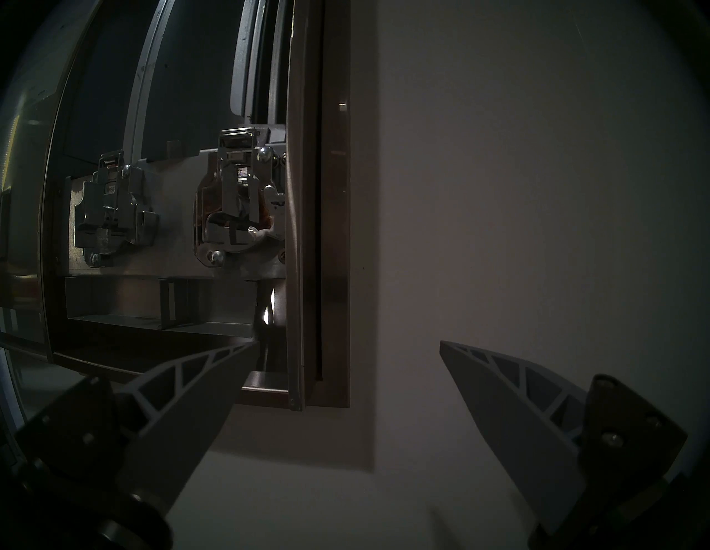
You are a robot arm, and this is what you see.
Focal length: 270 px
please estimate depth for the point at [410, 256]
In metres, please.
0.227 metres
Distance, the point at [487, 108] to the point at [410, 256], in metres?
0.148 metres
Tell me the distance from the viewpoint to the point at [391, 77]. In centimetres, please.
22.0 centimetres
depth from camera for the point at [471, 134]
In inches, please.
8.6 inches
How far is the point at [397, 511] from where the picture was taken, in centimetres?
24.0 centimetres
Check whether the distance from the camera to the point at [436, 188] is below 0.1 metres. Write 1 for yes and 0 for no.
0
